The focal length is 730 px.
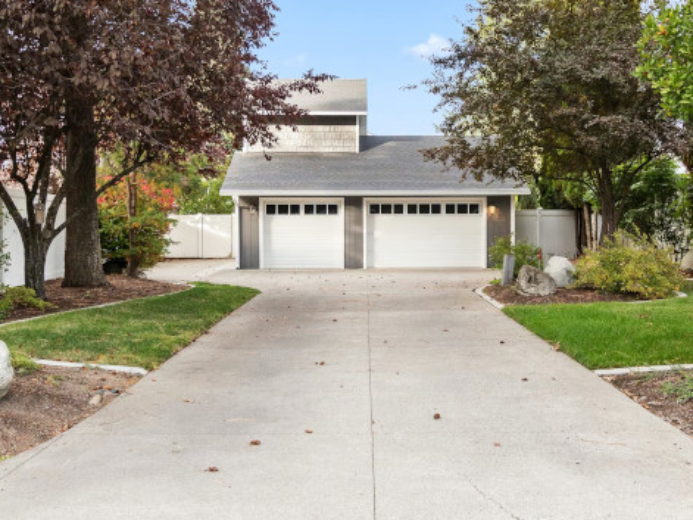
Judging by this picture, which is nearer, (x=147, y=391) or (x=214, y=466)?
(x=214, y=466)

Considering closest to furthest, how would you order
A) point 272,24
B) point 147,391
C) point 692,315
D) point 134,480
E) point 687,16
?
point 134,480, point 687,16, point 147,391, point 692,315, point 272,24

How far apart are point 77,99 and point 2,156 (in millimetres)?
2156

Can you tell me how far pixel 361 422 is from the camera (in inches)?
209

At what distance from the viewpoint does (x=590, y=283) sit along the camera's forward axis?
41.5ft

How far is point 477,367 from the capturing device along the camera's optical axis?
23.3 feet

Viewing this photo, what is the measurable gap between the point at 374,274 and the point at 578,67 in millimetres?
9314

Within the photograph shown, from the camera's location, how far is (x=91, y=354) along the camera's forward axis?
24.5 feet

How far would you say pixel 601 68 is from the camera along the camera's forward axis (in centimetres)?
1121

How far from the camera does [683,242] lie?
1694 centimetres

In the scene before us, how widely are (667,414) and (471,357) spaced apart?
2.52 meters

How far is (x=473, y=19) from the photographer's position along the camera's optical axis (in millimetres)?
14425

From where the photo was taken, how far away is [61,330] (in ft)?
28.0

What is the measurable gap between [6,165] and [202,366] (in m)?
9.41

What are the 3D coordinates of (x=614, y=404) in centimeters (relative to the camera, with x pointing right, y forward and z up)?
(210, 562, -113)

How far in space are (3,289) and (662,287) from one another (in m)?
10.2

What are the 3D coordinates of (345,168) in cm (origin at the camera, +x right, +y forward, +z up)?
(-2, 2248, 284)

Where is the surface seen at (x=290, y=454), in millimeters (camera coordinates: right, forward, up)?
(-338, 4602, -1199)

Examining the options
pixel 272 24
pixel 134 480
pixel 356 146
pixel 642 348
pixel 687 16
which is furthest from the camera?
pixel 356 146

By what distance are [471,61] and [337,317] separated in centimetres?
542

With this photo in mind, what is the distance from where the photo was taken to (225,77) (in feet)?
33.5

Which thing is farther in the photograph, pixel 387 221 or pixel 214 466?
pixel 387 221

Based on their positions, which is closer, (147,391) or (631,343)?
(147,391)
